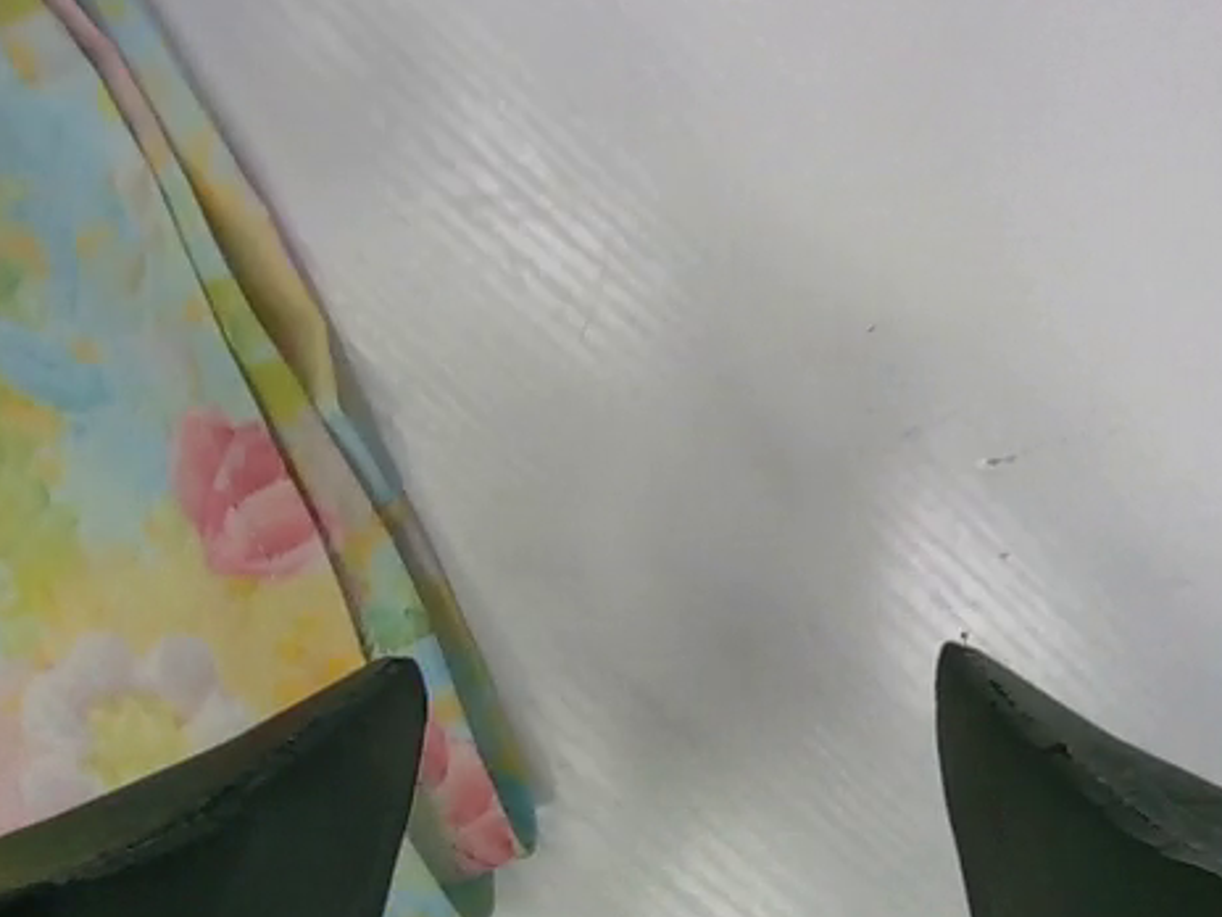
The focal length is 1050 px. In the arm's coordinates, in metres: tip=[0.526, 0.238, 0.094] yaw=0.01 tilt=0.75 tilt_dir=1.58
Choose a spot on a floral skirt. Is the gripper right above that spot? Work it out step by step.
Floral skirt: at (51, 428)
Going straight down, the gripper lands at: (690, 603)
Gap right in the image ≈ -0.122 m
Gap up in the image ≈ 0.037 m
Image right, in the arm's axes = (cos(yaw), sin(yaw)) = (cos(0.01), sin(0.01)) = (1.000, 0.010)
Image up, in the arm's axes = (-sin(yaw), cos(yaw)) = (-0.010, 1.000)
Move = gap right × image right + gap up × image up = -0.122 × (1.000, 0.010) + 0.037 × (-0.010, 1.000) = (-0.122, 0.036) m
New position = tip + move = (0.526, 0.238) + (-0.122, 0.036) = (0.404, 0.274) m
Length of the move = √((-0.122)² + 0.036²) = 0.127 m
Lined up (within 0.02 m)? 0.127 ≥ 0.02, so no
